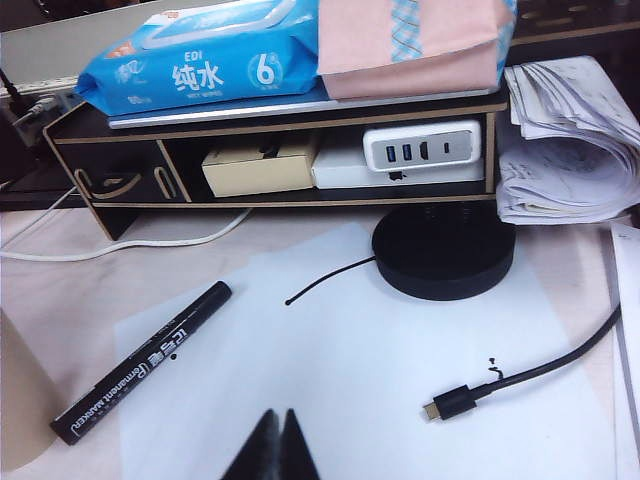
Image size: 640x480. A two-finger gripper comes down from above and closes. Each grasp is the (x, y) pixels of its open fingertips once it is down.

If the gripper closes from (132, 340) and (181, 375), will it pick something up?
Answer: Yes

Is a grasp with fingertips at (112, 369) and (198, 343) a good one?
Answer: No

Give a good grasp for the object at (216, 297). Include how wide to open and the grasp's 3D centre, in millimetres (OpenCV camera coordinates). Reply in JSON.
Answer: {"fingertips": [[129, 342], [184, 373]], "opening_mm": 61, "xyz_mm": [-116, 81, 311]}

